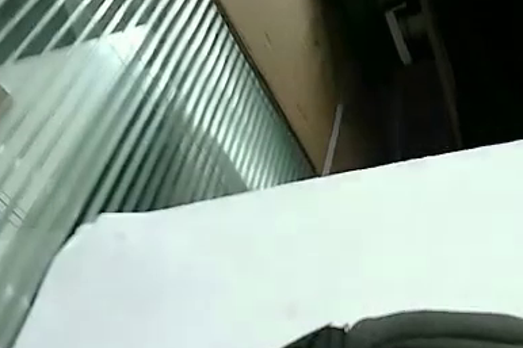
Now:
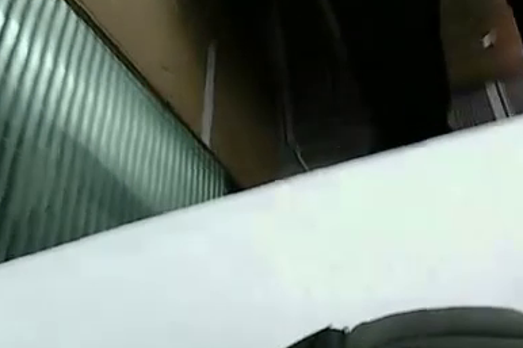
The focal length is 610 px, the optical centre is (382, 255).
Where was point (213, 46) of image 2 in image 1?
[340, 105]
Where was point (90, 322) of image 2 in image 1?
[238, 240]
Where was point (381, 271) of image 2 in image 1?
[467, 219]
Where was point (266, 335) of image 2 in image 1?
[371, 256]
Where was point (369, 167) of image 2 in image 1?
[468, 150]
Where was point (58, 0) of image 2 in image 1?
[231, 39]
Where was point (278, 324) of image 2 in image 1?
[381, 249]
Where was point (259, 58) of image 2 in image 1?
[376, 123]
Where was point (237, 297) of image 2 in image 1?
[352, 230]
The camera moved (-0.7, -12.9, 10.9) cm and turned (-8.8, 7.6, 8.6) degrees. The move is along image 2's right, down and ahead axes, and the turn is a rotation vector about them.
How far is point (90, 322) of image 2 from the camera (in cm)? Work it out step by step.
Match in image 1: (238, 240)
Lens distortion: small
Without the rotation = (238, 240) rotated by (8.8, -7.6, -8.6) degrees = (139, 172)
Disparity in y = 172 − 322 = -150 px
Pixels from centre = 172 − 255 = -83 px
Depth = (focal length × move down − pixels from centre × move ahead) / disparity = (610 × (-12.9) − (-83) × 10.9) / (-150) = (-7869 − (-904.7)) / (-150) = -6964.3 / (-150) = 46.4 cm
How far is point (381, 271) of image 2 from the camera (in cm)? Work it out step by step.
Match in image 1: (467, 219)
Lens distortion: small
Without the rotation = (467, 219) rotated by (8.8, -7.6, -8.6) degrees = (373, 118)
Disparity in y = 118 − 271 = -153 px
Pixels from centre = 118 − 255 = -137 px
Depth = (focal length × move down − pixels from centre × move ahead) / disparity = (610 × (-12.9) − (-137) × 10.9) / (-153) = (-7869 − (-1493.3)) / (-153) = -6375.7 / (-153) = 41.7 cm
